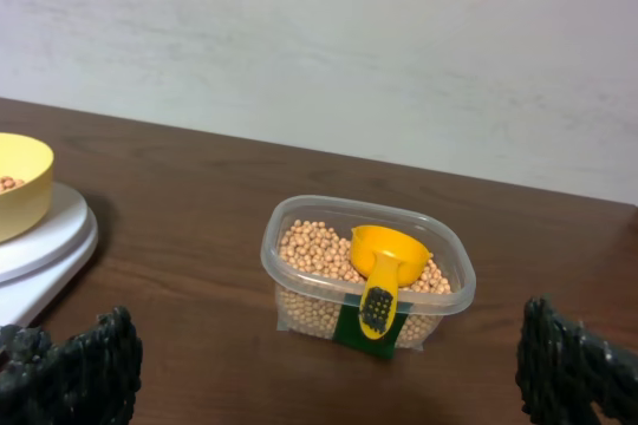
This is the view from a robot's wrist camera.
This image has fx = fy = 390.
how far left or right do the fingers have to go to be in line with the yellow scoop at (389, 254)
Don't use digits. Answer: right six centimetres
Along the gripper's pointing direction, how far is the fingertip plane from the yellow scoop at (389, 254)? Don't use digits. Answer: twenty-one centimetres
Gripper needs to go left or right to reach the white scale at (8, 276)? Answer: left
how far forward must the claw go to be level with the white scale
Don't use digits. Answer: fifteen centimetres
